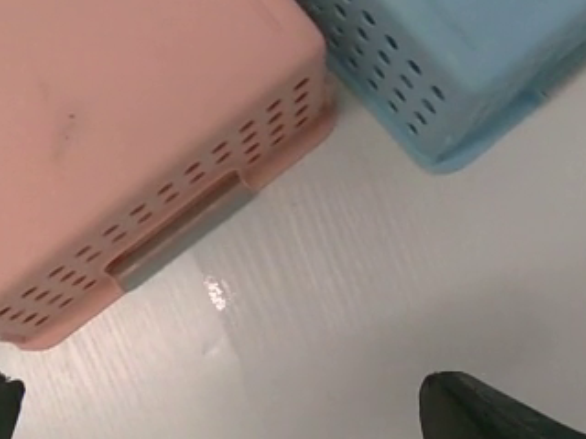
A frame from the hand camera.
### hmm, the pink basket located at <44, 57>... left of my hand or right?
left

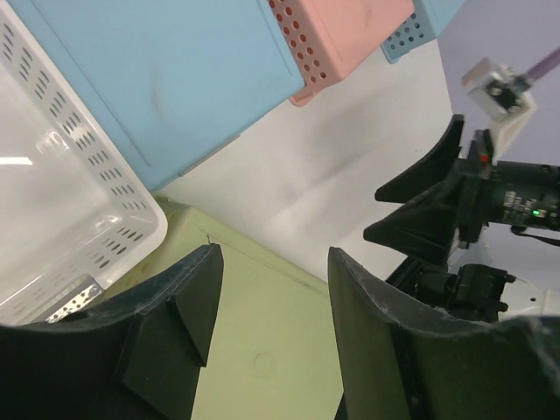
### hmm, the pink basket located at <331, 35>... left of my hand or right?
right

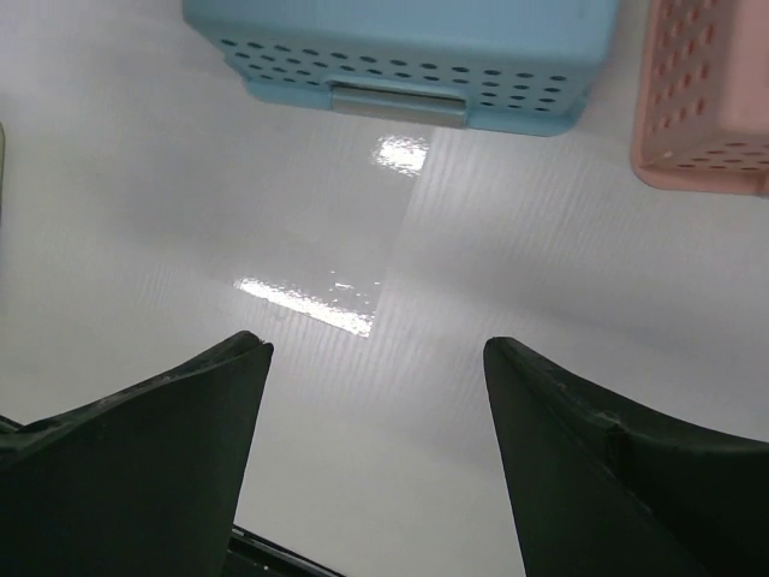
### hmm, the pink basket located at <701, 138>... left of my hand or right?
right

